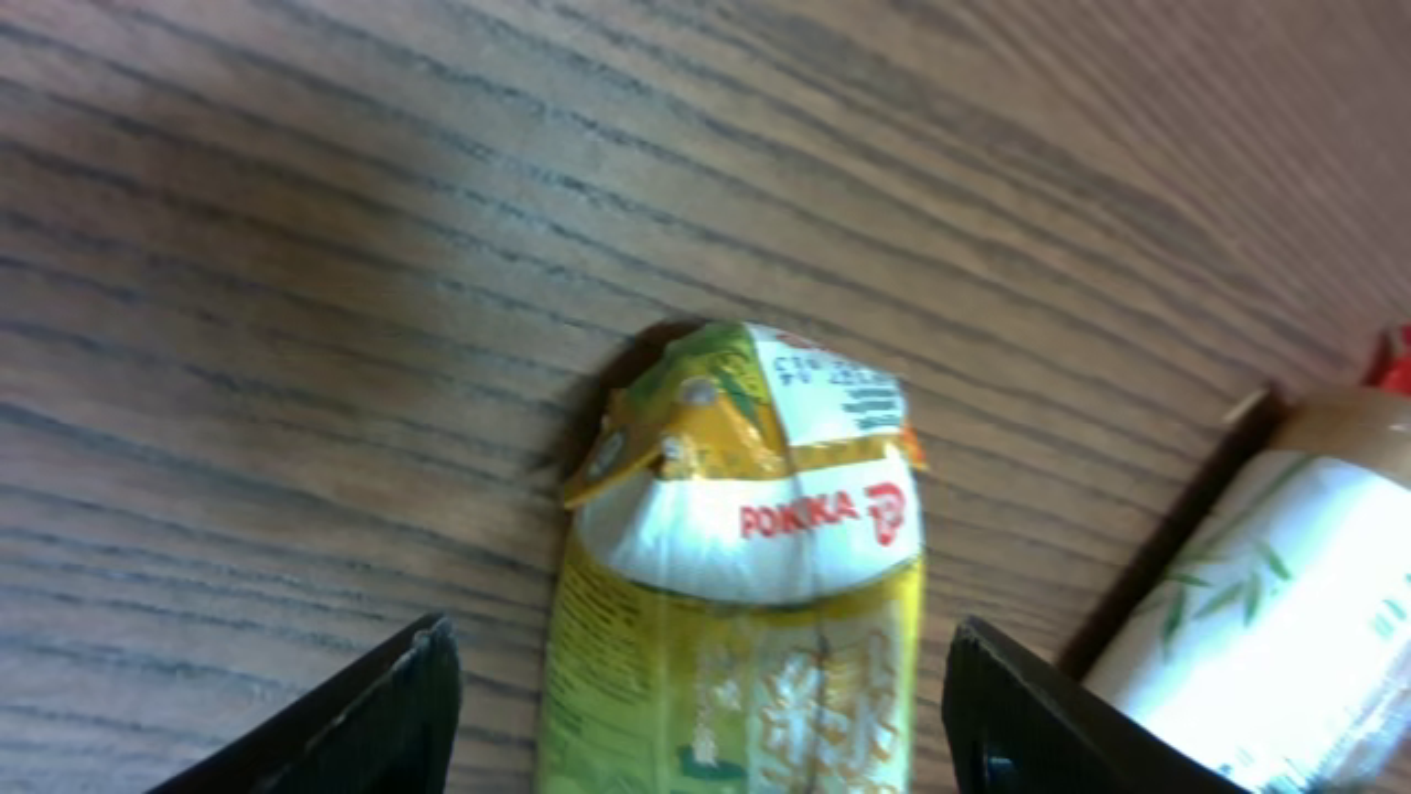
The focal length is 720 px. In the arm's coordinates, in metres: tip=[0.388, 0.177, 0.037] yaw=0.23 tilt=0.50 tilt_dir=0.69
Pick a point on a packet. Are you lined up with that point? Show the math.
Packet: pixel (737, 620)
Going straight down, the gripper lands at: (676, 632)
Gap right in the image ≈ 0.008 m
Gap up in the image ≈ 0.001 m
Image right, in the arm's axes = (cos(yaw), sin(yaw)) = (cos(0.23), sin(0.23)) = (0.974, 0.228)
Image up, in the arm's axes = (-sin(yaw), cos(yaw)) = (-0.228, 0.974)
Move = gap right × image right + gap up × image up = 0.008 × (0.974, 0.228) + 0.001 × (-0.228, 0.974) = (0.008, 0.003) m
Target = tip + move = (0.388, 0.177) + (0.008, 0.003) = (0.396, 0.180) m
Length of the move = √(0.008² + 0.003²) = 0.009 m
Lined up (within 0.02 m)? 0.009 < 0.02, so yes
